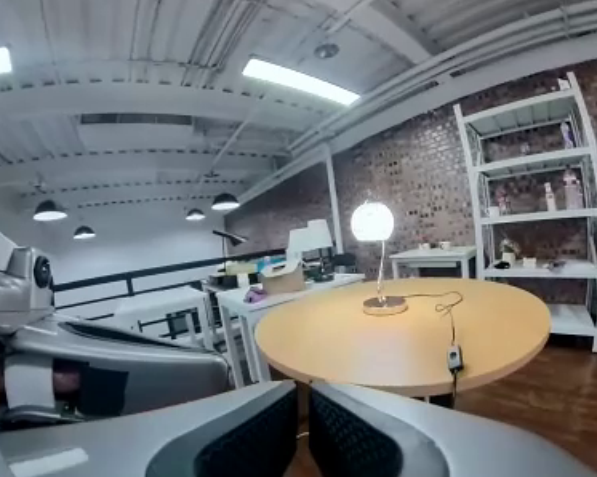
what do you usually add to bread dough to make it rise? yeast
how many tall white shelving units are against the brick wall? just one
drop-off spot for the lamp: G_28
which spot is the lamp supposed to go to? G_28
Is the camera closer to the lamp at pixel (375, 220) than to point (188, 320)? True or false? true
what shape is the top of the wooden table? round
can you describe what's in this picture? a robot's gripper faces a table with a glowing lamp on it, in a big room with a brick wall, white shelves and cluttered desks.
